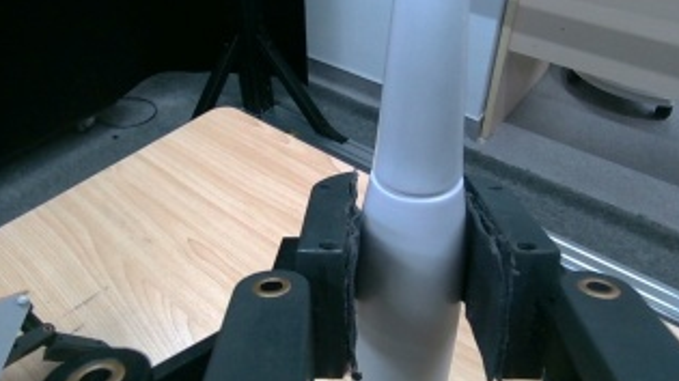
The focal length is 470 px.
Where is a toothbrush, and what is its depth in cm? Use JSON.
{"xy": [417, 160], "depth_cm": 8.2}
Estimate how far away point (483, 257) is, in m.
0.09
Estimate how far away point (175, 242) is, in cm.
44.3
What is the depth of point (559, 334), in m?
0.07
